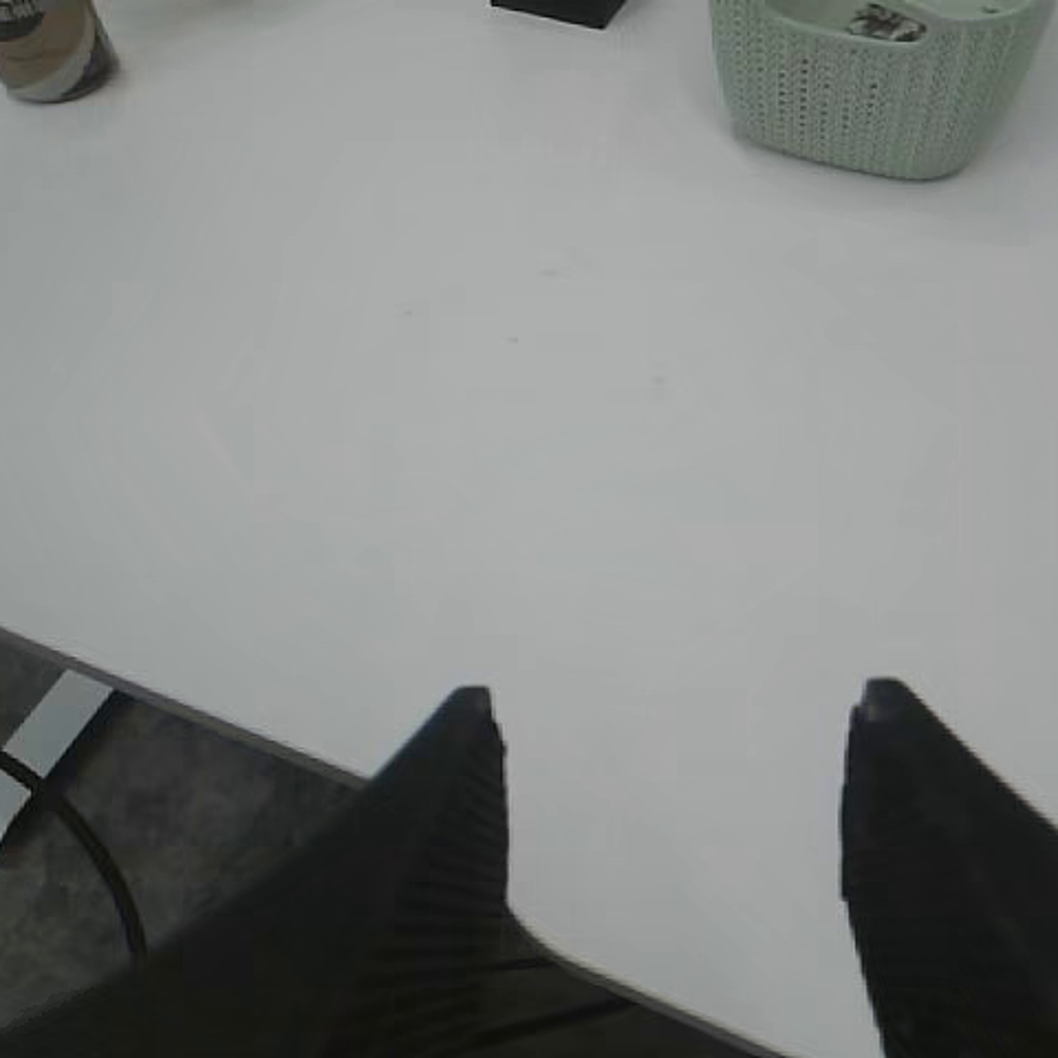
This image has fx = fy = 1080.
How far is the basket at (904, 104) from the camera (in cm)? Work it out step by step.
Actual size: about 13.3 cm
Edges: (724, 90), (1017, 90)
Size in pixels = 1017 - 724 = 293 px
Distance from the camera = focal length * actual size / size in pixels = 1080 * 13.3 / 293 = 49.0 cm
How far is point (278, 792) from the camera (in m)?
1.150
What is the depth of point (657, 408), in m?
0.435
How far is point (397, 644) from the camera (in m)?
0.373
